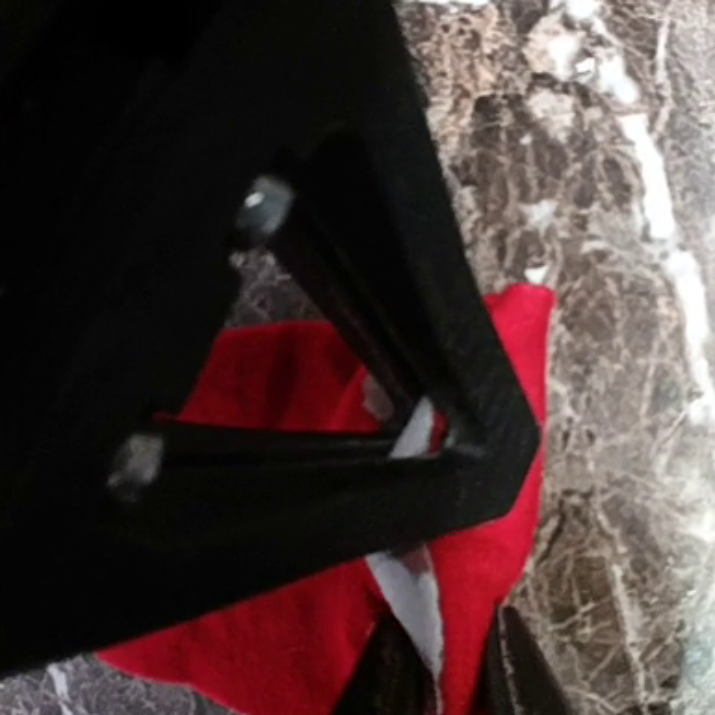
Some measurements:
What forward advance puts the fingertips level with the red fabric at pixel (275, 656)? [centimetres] Approximately 0.7 cm.
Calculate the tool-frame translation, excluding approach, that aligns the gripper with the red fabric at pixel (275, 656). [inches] Move 1.3 in left and 0.9 in down.
